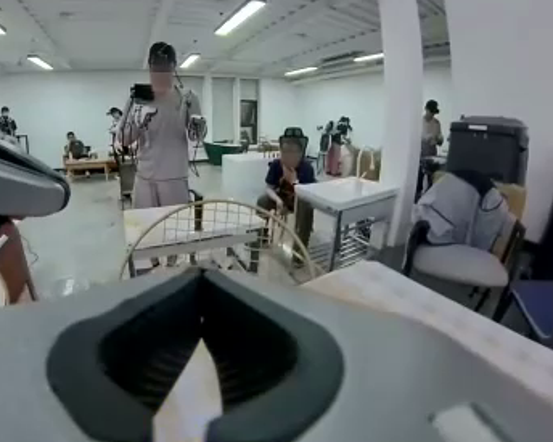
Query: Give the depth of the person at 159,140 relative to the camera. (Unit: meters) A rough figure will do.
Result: Approximately 1.3 m.
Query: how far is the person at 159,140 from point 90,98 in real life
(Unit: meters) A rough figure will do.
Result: Approximately 4.1 m.
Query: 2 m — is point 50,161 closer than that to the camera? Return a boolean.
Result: False
